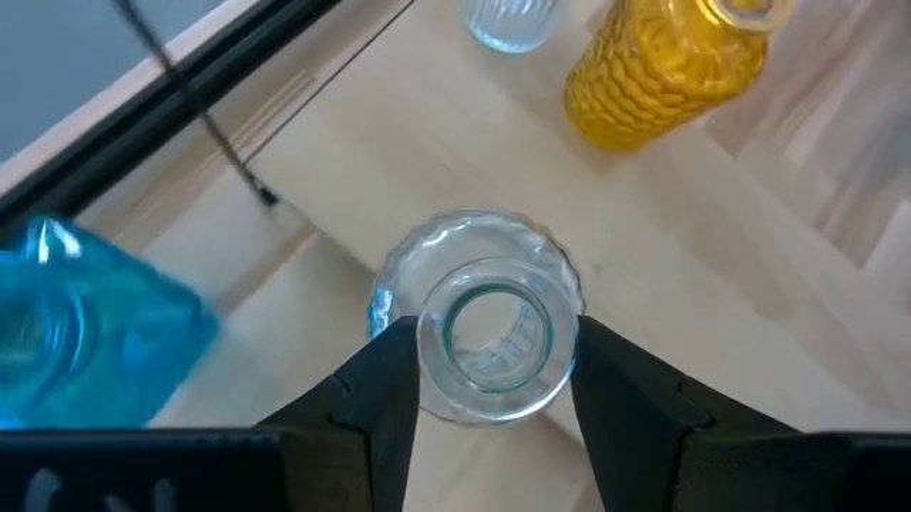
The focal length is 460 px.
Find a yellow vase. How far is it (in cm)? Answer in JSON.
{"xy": [675, 54], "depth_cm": 19.0}
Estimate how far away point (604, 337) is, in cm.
9.1
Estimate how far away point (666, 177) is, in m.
0.28
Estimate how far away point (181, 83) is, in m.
0.26
